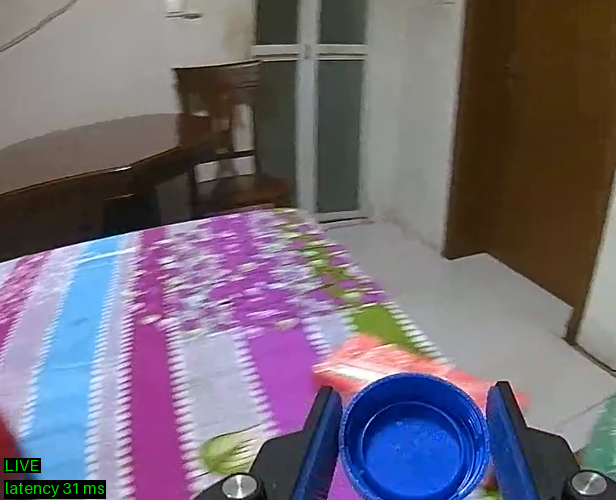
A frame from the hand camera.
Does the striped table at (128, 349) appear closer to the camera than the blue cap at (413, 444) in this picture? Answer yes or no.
No.

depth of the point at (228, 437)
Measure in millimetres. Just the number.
281

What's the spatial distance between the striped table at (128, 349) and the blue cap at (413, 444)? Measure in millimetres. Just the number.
328

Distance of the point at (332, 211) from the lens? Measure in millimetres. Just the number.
2687

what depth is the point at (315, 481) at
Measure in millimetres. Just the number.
86

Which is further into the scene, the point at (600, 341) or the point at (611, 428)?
point at (600, 341)

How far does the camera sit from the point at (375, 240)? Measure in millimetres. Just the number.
2451

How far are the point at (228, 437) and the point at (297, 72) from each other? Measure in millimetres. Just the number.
2282

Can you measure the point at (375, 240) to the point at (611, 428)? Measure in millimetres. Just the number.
2182

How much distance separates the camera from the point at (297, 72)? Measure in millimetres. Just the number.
2304

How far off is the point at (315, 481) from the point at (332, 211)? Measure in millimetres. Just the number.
2619

